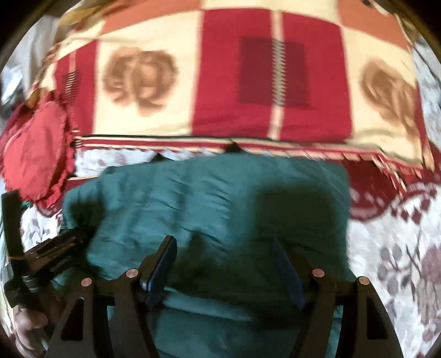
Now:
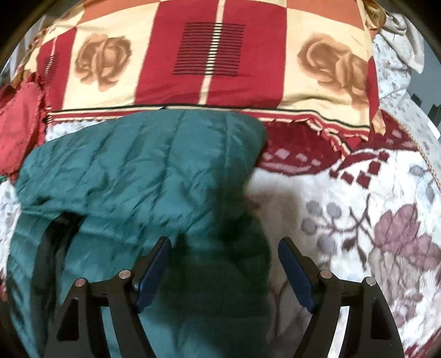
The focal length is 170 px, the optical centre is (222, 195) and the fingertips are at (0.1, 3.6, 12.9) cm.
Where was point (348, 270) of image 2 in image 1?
[403, 303]
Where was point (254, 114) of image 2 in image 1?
[325, 152]
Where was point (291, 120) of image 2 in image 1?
[359, 158]
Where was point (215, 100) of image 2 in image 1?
[285, 135]
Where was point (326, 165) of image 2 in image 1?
[388, 204]
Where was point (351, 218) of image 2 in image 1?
[407, 256]
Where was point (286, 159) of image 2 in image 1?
[358, 202]
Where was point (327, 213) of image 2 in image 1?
[393, 256]
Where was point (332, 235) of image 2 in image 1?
[396, 276]
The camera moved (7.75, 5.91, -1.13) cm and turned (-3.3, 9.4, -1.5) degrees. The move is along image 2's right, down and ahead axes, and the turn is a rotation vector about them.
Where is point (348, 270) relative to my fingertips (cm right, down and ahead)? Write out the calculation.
Match in image 1: (403, 303)
Lens distortion: too large to triangulate
Depth ≈ 13.6 cm
Right of the camera ≈ 13.9 cm
Down from the camera ≈ 8.4 cm
Offset = (right, down, depth) − fingertips = (13.9, 8.4, 13.6) − (0.1, 3.6, 12.9) = (13.8, 4.8, 0.7) cm
Would closing now pinch that exact spot? no
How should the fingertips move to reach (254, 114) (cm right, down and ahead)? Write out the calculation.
Match in image 1: (325, 152)
Lens distortion: too large to triangulate
Depth ≈ 28.1 cm
Right of the camera ≈ 5.9 cm
Down from the camera ≈ -14.7 cm
Offset = (right, down, depth) − fingertips = (5.9, -14.7, 28.1) − (0.1, 3.6, 12.9) = (5.8, -18.3, 15.2) cm
Would closing now pinch that exact spot? no
